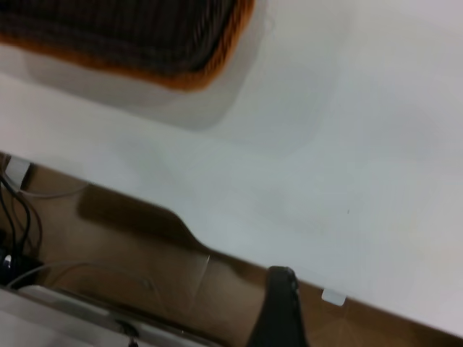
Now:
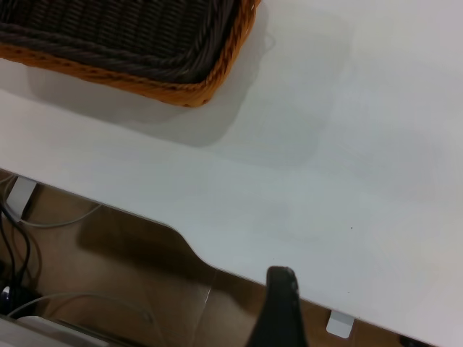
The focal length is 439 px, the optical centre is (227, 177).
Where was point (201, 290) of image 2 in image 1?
[200, 259]
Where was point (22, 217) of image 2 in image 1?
[22, 188]
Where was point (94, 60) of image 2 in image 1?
[92, 50]
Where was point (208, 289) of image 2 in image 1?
[207, 258]
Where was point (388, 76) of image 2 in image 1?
[388, 61]
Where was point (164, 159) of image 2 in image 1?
[163, 143]
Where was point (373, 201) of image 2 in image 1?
[368, 186]
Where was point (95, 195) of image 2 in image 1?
[96, 179]
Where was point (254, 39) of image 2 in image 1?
[253, 20]
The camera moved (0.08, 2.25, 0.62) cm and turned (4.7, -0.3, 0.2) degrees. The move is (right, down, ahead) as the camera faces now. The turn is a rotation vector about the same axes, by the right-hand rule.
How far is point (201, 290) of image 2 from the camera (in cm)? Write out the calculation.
In image 1: (200, 259)
Lens distortion: small
Without the rotation = (200, 259) rotated by (-4.7, 0.3, -0.2) degrees = (202, 297)
Parallax in y = 297 - 290 = 7 px, too small to triangulate
Depth by eye ≈ 118.6 cm
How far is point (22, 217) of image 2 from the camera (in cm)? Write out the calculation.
In image 1: (22, 188)
Lens distortion: small
Without the rotation = (22, 188) rotated by (-4.7, 0.3, -0.2) degrees = (24, 225)
Parallax in y = 225 - 217 = 8 px, too small to triangulate
Depth by eye ≈ 128.4 cm
